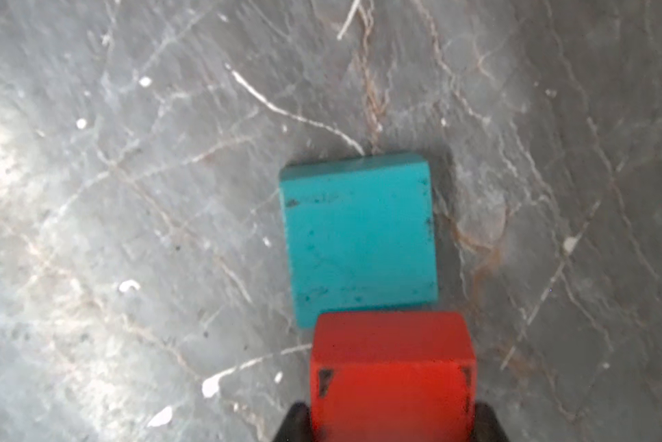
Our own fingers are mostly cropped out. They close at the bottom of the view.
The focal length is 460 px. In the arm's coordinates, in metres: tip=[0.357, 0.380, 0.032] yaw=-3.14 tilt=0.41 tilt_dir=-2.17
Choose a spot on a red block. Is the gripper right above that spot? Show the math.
Red block: pixel (391, 383)
Where the gripper would land: (400, 424)
Offset right in the image ≈ -0.005 m
Offset up in the image ≈ 0.016 m
Image right, in the arm's axes = (cos(yaw), sin(yaw)) = (cos(-3.14), sin(-3.14)) = (-1.000, -0.002)
Image up, in the arm's axes = (-sin(yaw), cos(yaw)) = (0.002, -1.000)
Move = offset right × image right + offset up × image up = -0.005 × (-1.000, -0.002) + 0.016 × (0.002, -1.000) = (0.005, -0.016) m
Target = tip + move = (0.357, 0.380) + (0.005, -0.016) = (0.362, 0.364) m
Distance to move = √(0.005² + (-0.016)²) = 0.017 m
Lined up (within 0.02 m)? 0.017 < 0.02, so yes
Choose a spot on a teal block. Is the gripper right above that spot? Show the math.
Teal block: pixel (359, 239)
Where the gripper would land: (400, 424)
Offset right in the image ≈ -0.008 m
Offset up in the image ≈ 0.036 m
Image right, in the arm's axes = (cos(yaw), sin(yaw)) = (cos(-3.14), sin(-3.14)) = (-1.000, -0.002)
Image up, in the arm's axes = (-sin(yaw), cos(yaw)) = (0.002, -1.000)
Move = offset right × image right + offset up × image up = -0.008 × (-1.000, -0.002) + 0.036 × (0.002, -1.000) = (0.008, -0.036) m
Target = tip + move = (0.357, 0.380) + (0.008, -0.036) = (0.365, 0.344) m
Distance to move = √(0.008² + (-0.036)²) = 0.037 m
Lined up (within 0.02 m)? 0.037 ≥ 0.02, so no
